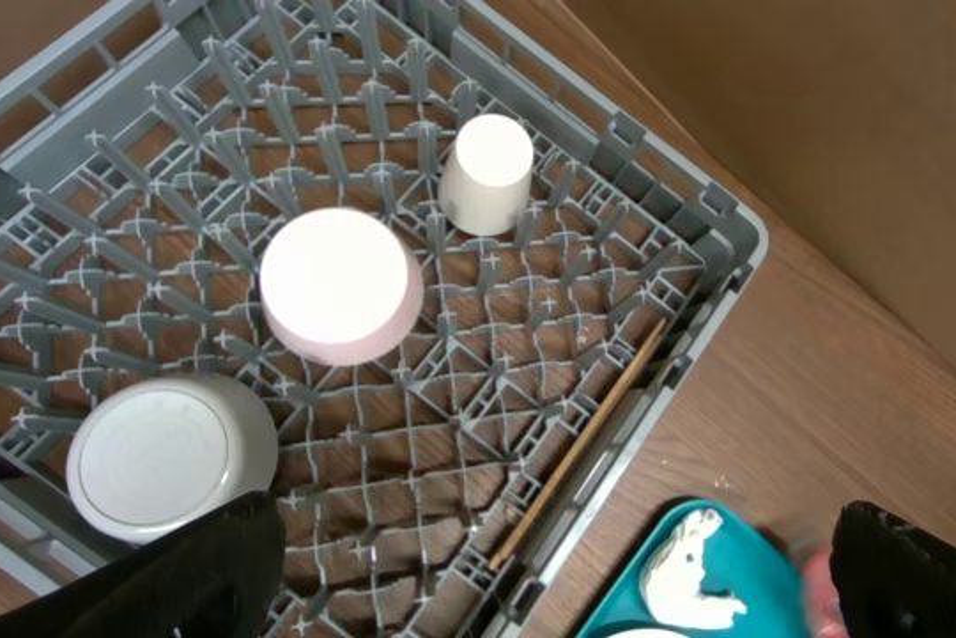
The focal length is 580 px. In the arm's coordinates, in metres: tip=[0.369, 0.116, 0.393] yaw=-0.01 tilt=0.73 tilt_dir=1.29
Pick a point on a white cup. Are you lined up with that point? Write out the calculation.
White cup: pixel (485, 178)
Going straight down, the gripper lands at: (445, 472)
Error right in the image ≈ 0.013 m
Error up in the image ≈ 0.208 m
Image right, in the arm's axes = (cos(yaw), sin(yaw)) = (cos(-0.01), sin(-0.01)) = (1.000, -0.010)
Image up, in the arm's axes = (-sin(yaw), cos(yaw)) = (0.010, 1.000)
Move = error right × image right + error up × image up = 0.013 × (1.000, -0.010) + 0.208 × (0.010, 1.000) = (0.015, 0.208) m
New position = tip + move = (0.369, 0.116) + (0.015, 0.208) = (0.384, 0.324) m
Length of the move = √(0.015² + 0.208²) = 0.209 m
Lined up (within 0.02 m)? 0.209 ≥ 0.02, so no
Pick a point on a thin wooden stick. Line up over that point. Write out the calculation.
Thin wooden stick: pixel (601, 417)
Going straight down, the gripper lands at: (445, 472)
Error right in the image ≈ 0.127 m
Error up in the image ≈ 0.046 m
Image right, in the arm's axes = (cos(yaw), sin(yaw)) = (cos(-0.01), sin(-0.01)) = (1.000, -0.010)
Image up, in the arm's axes = (-sin(yaw), cos(yaw)) = (0.010, 1.000)
Move = error right × image right + error up × image up = 0.127 × (1.000, -0.010) + 0.046 × (0.010, 1.000) = (0.127, 0.045) m
New position = tip + move = (0.369, 0.116) + (0.127, 0.045) = (0.496, 0.161) m
Length of the move = √(0.127² + 0.045²) = 0.135 m
Lined up to begin with (within 0.02 m)? 0.135 ≥ 0.02, so no
